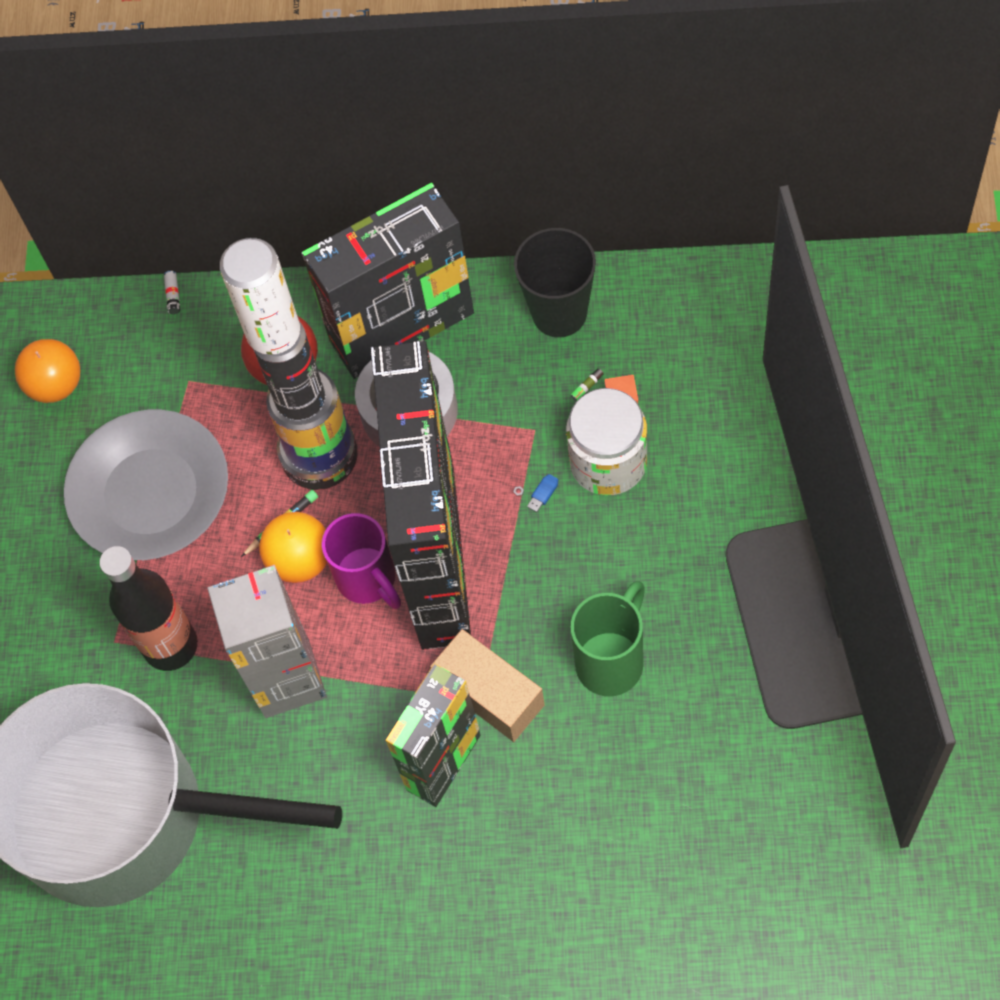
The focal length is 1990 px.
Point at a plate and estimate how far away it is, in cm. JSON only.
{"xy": [146, 484], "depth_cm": 217.7}
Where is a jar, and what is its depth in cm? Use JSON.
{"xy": [607, 441], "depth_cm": 204.9}
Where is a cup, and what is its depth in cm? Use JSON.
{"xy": [556, 275], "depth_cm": 221.7}
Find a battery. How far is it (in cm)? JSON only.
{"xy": [587, 384], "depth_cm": 218.1}
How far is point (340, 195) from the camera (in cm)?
250.0
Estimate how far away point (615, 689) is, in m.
2.024
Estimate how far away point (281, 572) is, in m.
2.074
